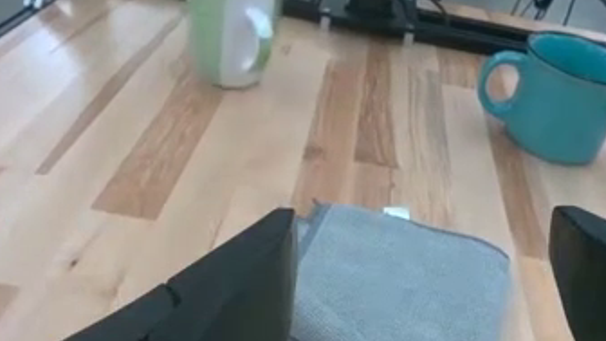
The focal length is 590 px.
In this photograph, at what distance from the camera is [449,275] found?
1.278 ft

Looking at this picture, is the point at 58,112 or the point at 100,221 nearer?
the point at 100,221

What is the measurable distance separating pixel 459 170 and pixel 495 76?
21.5 centimetres

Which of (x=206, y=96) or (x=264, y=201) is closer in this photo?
(x=264, y=201)

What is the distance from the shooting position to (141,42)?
640 millimetres

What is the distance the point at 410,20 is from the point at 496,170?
282 mm

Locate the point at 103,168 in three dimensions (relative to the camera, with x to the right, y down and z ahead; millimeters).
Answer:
(-149, -2, 464)

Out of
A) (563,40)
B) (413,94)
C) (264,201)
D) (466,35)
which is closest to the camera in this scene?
(264,201)

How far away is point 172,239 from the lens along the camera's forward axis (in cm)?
41.2

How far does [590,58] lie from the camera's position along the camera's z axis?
559mm

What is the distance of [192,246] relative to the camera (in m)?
0.410

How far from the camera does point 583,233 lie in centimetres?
8.8

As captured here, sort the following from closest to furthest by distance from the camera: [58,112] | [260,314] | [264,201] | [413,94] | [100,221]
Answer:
[260,314] → [100,221] → [264,201] → [58,112] → [413,94]

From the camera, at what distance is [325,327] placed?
12.47 inches

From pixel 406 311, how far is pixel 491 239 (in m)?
0.125

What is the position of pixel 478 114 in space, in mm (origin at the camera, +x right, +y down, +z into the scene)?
(188, -59, 607)

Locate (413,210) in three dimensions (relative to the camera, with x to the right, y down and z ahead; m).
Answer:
(0.089, 0.031, 0.466)

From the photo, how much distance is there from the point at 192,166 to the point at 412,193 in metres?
0.179

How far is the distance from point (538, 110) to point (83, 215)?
1.300ft

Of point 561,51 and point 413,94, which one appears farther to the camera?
point 413,94

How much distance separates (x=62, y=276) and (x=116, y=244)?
3.9cm

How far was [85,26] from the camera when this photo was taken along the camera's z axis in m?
0.654

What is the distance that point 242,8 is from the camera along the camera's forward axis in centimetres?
52.6
